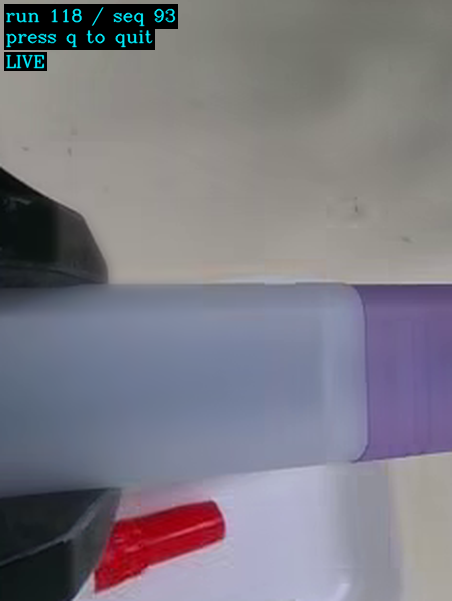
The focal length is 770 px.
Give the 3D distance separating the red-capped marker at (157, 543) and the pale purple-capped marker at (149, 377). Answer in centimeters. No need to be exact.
9 cm.
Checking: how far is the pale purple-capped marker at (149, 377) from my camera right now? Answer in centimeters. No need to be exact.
9 cm.
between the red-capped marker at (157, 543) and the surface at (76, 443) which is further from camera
The red-capped marker at (157, 543).
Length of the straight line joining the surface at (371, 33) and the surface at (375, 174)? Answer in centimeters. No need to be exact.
4 cm.
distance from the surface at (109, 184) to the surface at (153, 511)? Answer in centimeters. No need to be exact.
8 cm.
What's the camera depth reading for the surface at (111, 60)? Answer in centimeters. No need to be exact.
18 cm.
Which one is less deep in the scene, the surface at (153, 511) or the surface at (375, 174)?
The surface at (153, 511).
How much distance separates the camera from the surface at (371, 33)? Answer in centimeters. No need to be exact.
22 cm.
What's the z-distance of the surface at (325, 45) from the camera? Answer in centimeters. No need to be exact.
21 cm.
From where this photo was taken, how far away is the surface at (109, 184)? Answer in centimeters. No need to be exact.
18 cm.
